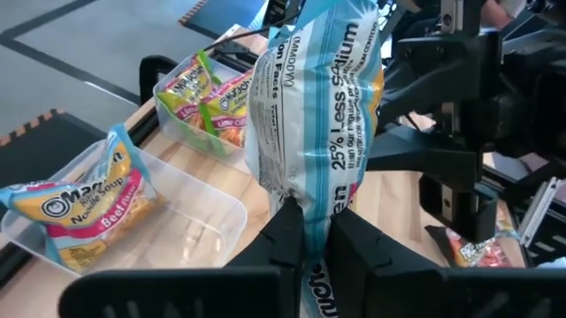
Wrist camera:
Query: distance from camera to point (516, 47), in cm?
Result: About 15.9 cm.
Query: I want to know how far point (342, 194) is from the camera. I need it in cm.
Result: About 8.7 cm.
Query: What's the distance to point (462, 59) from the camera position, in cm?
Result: About 14.6 cm.
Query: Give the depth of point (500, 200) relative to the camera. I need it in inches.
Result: About 26.1 in.
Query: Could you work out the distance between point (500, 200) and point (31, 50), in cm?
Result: About 204.0 cm.
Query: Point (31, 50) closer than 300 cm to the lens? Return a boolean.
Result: True
